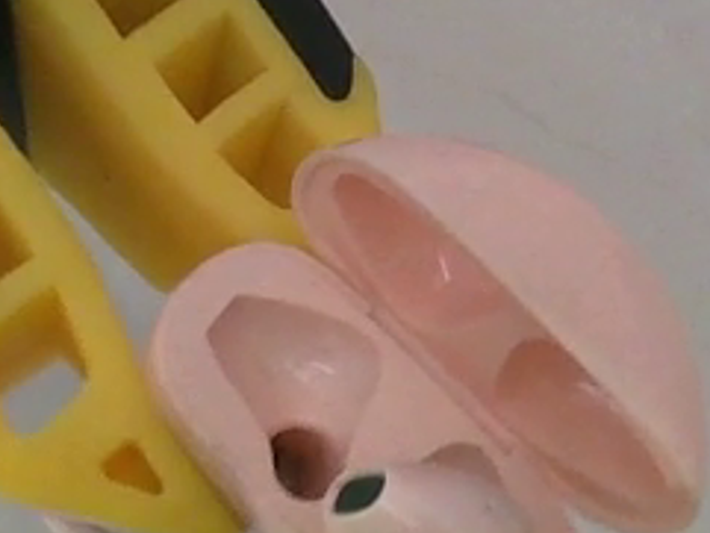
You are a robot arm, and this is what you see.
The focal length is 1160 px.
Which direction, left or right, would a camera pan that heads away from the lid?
left

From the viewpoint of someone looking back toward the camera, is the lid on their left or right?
left

